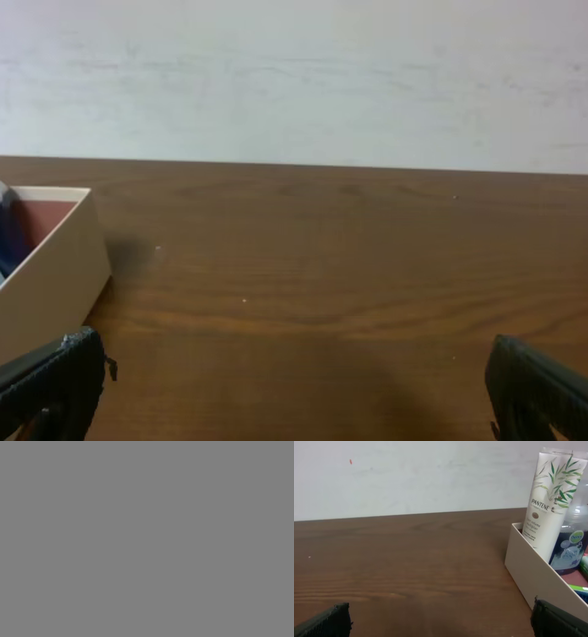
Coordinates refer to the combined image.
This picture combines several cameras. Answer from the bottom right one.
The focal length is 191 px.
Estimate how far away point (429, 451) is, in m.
0.513
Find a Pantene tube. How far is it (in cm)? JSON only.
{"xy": [552, 496], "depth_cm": 24.6}
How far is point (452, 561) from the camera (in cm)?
39.9
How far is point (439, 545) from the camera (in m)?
0.454
